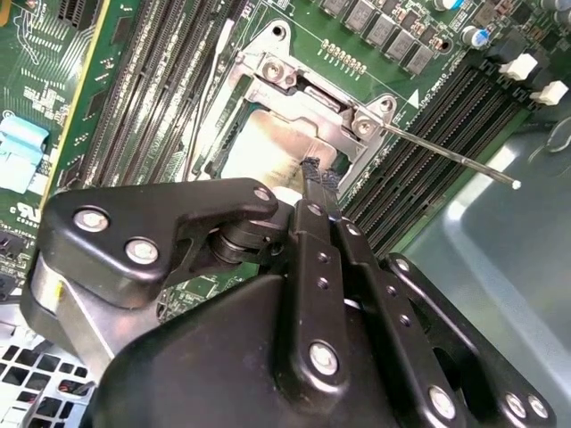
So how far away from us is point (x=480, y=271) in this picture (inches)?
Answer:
6.2
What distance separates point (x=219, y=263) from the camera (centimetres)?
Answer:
10.9
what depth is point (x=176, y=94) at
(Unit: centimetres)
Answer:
14.7
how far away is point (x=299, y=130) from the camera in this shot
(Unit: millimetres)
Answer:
153
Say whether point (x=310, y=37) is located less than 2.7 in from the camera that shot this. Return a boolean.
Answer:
False
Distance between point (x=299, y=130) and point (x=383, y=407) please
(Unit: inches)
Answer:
4.4
